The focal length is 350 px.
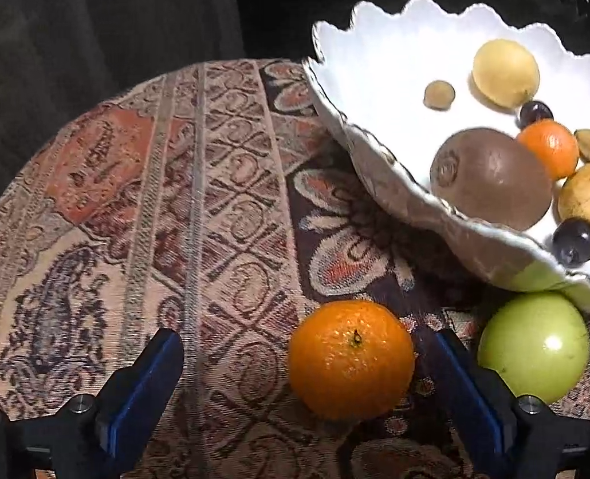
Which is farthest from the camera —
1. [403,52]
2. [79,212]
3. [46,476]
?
[403,52]

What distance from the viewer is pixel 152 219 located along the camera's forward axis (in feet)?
0.64

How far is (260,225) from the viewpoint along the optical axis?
18.9cm

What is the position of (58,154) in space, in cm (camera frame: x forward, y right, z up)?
(24.7, -20.4, 7.2)

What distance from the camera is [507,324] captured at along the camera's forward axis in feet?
0.36

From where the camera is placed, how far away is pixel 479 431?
6.9cm

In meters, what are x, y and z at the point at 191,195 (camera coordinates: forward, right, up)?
(0.205, -0.062, 0.026)

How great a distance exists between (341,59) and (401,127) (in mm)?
57

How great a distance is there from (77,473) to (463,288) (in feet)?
0.56

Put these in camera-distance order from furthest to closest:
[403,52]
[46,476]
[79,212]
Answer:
1. [403,52]
2. [79,212]
3. [46,476]

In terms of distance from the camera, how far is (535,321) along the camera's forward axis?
0.10m

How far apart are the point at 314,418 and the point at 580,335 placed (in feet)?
0.36

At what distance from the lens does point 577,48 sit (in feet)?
0.86

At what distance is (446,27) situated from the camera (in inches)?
9.43

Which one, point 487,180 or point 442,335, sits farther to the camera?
point 487,180

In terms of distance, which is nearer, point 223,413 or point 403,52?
point 223,413

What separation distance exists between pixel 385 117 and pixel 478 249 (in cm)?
12.3

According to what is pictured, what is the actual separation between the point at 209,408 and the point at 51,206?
185mm

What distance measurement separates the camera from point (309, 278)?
0.552 feet

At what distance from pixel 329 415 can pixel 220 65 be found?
318 mm

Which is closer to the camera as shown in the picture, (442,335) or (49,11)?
(442,335)

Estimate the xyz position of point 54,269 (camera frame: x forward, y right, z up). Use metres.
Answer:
(0.176, -0.145, -0.018)

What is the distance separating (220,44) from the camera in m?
0.51
